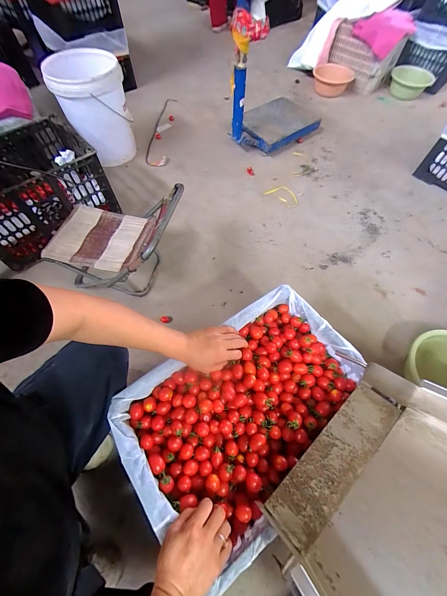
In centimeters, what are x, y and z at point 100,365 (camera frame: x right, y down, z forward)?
(-24.4, 13.4, 50.1)

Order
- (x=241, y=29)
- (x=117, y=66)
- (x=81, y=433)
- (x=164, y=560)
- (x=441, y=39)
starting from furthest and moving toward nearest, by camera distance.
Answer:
(x=441, y=39), (x=117, y=66), (x=241, y=29), (x=81, y=433), (x=164, y=560)

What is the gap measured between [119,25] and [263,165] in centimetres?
106.0

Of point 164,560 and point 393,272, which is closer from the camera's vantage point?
point 164,560

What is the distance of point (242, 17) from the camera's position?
0.918m

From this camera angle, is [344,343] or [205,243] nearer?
[344,343]

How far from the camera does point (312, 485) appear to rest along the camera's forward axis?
417 mm

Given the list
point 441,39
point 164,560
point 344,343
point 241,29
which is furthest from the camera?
point 441,39

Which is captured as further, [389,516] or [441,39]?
[441,39]

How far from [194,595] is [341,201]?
1.354 m

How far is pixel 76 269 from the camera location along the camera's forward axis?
0.822m

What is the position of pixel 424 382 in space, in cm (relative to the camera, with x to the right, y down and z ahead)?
(33.1, 13.9, 41.5)

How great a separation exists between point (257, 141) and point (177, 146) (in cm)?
43.6

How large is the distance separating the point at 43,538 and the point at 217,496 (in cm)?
33.3

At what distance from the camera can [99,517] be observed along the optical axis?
0.627 metres

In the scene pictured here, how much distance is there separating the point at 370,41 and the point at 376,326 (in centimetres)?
181.9

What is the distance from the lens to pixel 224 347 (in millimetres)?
536

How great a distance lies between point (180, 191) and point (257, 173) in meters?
0.710

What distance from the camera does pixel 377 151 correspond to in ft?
4.614

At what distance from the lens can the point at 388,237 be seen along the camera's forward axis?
1.079m

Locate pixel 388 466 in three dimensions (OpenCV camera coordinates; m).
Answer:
(0.270, 0.276, 0.411)

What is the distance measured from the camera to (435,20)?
1499 millimetres

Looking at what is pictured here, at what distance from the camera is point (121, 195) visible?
4.014 feet
